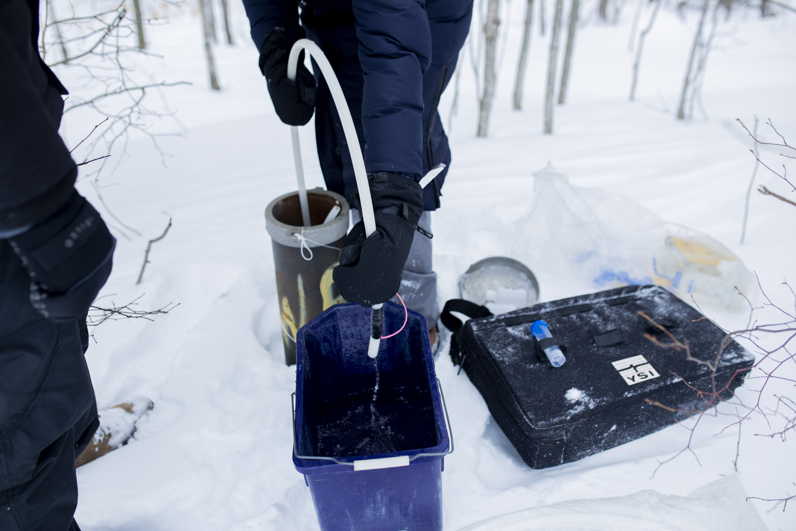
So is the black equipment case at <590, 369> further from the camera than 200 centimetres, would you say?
No.
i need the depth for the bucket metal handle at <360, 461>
It's about 76.0 centimetres away.
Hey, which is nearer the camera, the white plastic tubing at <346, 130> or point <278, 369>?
The white plastic tubing at <346, 130>, by the look of it.
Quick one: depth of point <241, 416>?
108.9 centimetres from the camera.
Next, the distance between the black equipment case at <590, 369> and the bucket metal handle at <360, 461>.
My estimate is 51.6 centimetres.
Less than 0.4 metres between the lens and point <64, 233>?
No.
